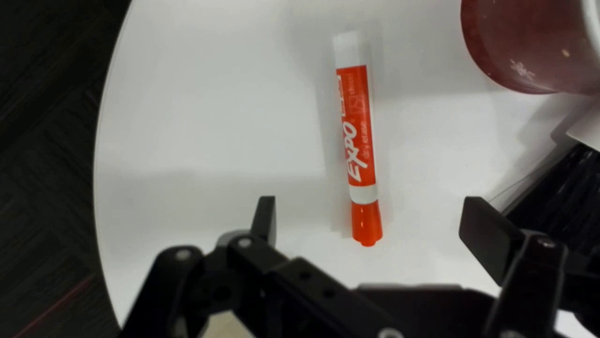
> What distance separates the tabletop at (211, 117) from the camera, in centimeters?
19.9
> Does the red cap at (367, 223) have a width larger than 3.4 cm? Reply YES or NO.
NO
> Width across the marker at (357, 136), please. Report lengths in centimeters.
1.6
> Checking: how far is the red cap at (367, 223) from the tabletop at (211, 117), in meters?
0.112
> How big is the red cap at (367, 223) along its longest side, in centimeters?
2.7
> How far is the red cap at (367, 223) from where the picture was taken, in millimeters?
209
